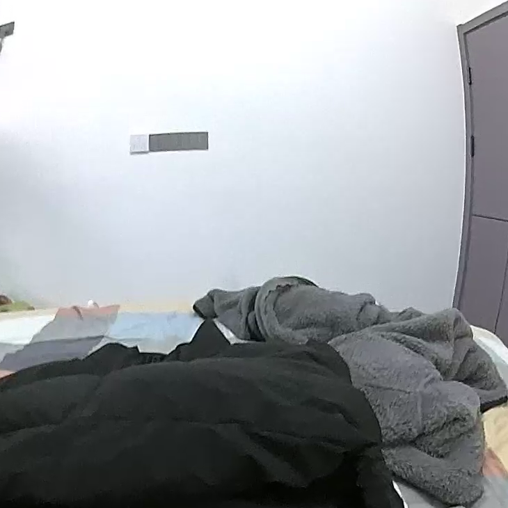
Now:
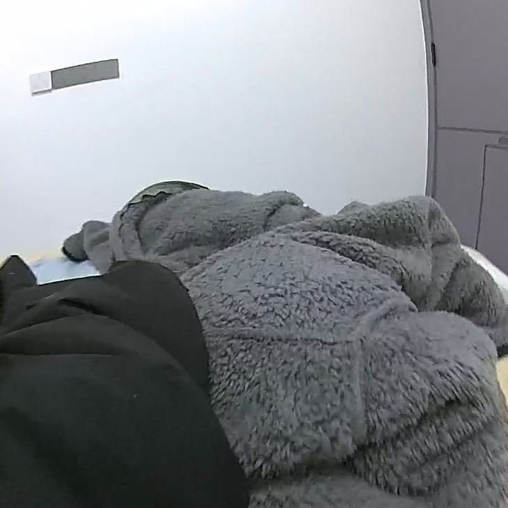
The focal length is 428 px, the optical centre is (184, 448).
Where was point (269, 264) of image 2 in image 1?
[376, 351]
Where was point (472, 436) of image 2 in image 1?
[464, 433]
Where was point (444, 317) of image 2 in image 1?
[456, 384]
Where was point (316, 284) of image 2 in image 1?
[400, 365]
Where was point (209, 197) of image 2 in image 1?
[321, 294]
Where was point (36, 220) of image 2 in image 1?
[127, 265]
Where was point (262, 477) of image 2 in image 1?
[381, 443]
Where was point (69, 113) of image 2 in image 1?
[162, 174]
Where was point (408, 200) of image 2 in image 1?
[443, 313]
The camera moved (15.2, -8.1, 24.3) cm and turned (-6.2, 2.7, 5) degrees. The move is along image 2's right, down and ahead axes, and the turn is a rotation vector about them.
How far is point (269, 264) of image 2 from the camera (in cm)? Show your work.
Same point in image 1: (376, 351)
Lens distortion: too large to triangulate
Estimated depth ≈ 24.4 cm
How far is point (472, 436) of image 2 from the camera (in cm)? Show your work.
Same point in image 1: (464, 433)
Lens distortion: too large to triangulate
Estimated depth ≈ 16.2 cm
